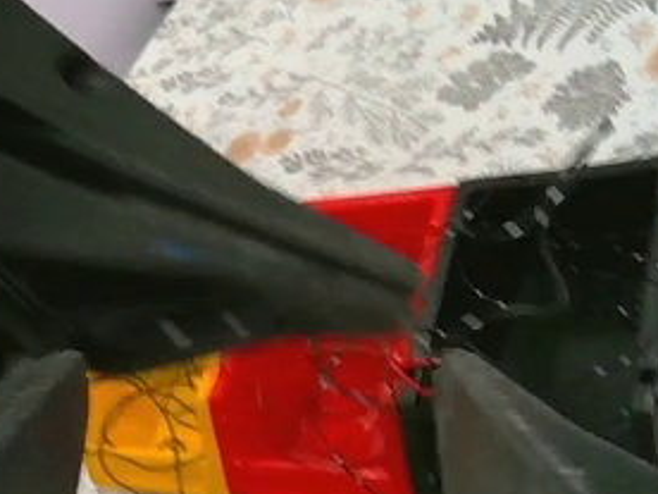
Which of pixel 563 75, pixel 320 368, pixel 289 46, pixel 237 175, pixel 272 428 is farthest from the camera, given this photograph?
pixel 289 46

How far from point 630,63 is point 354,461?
0.329 m

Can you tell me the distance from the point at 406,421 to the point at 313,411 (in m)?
0.132

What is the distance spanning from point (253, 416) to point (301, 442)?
42 mm

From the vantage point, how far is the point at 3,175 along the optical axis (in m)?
0.167

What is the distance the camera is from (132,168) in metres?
0.175

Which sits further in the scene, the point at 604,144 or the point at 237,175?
the point at 604,144

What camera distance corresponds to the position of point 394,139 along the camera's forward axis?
0.706m

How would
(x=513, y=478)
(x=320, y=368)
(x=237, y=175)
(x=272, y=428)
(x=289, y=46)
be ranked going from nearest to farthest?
(x=513, y=478) → (x=237, y=175) → (x=272, y=428) → (x=320, y=368) → (x=289, y=46)

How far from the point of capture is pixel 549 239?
0.518m

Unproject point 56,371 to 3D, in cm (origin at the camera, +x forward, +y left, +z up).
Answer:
(12.8, 3.8, -1.7)

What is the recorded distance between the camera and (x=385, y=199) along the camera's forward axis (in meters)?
0.546

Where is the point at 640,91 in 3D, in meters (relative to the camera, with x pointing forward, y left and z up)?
(0.608, -0.197, 0.098)

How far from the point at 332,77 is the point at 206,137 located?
0.131 meters

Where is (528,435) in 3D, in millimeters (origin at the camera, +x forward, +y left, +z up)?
(106, -22, -21)

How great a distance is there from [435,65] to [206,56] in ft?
0.969

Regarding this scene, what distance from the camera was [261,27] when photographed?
3.020 feet

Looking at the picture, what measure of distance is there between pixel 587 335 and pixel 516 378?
4.4 cm

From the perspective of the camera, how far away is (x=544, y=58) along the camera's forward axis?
2.214ft

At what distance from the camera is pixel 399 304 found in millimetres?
188

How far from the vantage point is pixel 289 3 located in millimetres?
916

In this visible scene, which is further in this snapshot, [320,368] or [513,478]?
[320,368]

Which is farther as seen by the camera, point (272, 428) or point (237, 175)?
point (272, 428)
